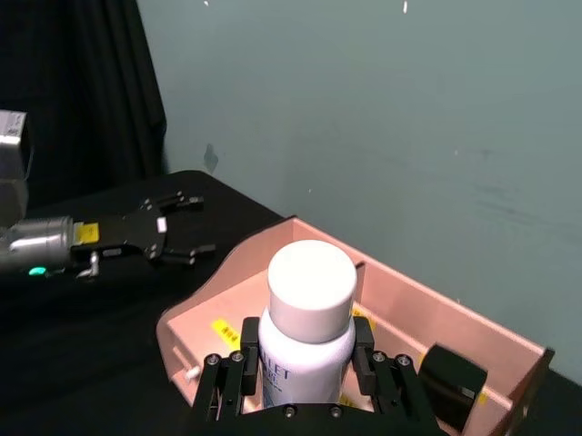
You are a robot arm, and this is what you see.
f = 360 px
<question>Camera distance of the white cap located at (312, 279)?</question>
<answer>130 millimetres from the camera.</answer>
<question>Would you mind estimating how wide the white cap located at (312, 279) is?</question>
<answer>30 millimetres, roughly.</answer>
